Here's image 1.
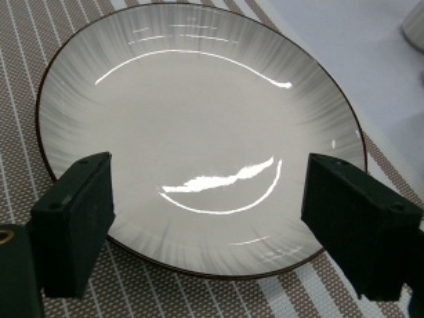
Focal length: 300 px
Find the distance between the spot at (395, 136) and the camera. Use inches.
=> ~9.5 inches
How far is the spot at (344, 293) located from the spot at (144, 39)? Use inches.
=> ~7.7 inches
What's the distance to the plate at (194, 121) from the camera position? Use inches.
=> ~7.8 inches
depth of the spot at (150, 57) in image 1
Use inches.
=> ~8.0 inches
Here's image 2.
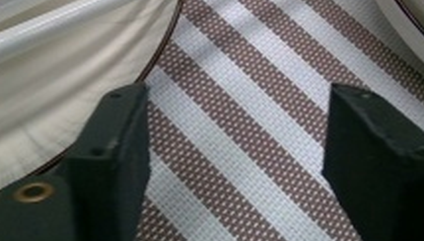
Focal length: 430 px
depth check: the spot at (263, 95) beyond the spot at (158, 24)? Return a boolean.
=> true
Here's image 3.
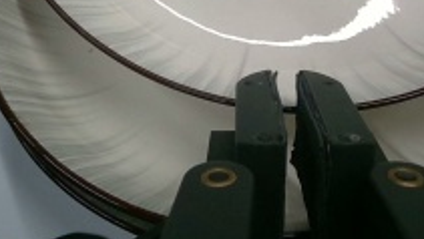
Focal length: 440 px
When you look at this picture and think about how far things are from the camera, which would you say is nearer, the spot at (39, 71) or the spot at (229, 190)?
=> the spot at (229, 190)
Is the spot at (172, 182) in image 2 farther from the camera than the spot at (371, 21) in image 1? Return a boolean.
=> false
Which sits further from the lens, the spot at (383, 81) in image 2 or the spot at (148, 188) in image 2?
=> the spot at (383, 81) in image 2
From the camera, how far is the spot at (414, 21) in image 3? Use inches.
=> ~4.5 inches
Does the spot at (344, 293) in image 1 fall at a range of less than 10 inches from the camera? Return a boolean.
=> true
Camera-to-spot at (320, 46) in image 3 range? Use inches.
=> ~4.5 inches
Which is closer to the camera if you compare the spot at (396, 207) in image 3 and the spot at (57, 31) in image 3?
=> the spot at (396, 207) in image 3
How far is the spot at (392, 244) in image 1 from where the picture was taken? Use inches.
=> ~2.8 inches
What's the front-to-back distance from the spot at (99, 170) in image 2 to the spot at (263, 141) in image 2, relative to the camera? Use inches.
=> ~3.1 inches
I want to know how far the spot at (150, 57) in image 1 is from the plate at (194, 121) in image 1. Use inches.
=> ~2.2 inches
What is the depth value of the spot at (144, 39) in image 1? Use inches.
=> ~7.9 inches
